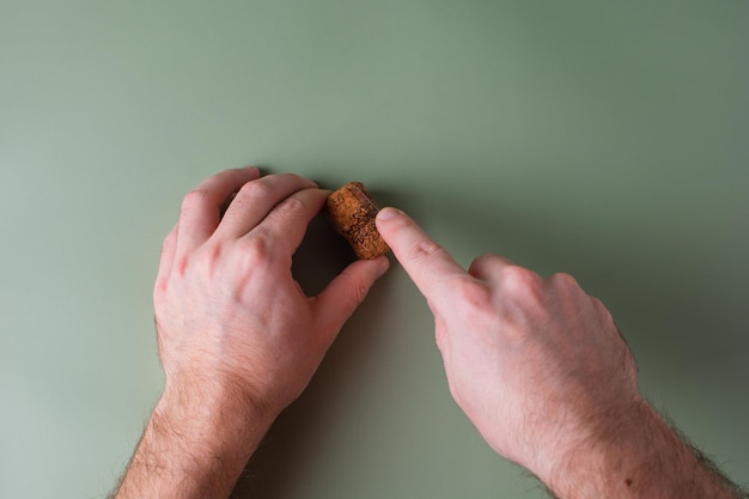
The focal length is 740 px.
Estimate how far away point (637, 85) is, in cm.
45.3
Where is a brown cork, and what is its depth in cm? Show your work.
Pixel: (357, 219)
Edges: (341, 187), (375, 257)
Apparent size = sqrt((375 - 341)**2 + (257 - 187)**2) = 78 px
True size ~ 4.4 cm
Distance from the camera = focal length * true size / apparent size = 740 * 4.4 / 78 = 41.7 cm
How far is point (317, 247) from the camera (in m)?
0.444
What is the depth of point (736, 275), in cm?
45.2
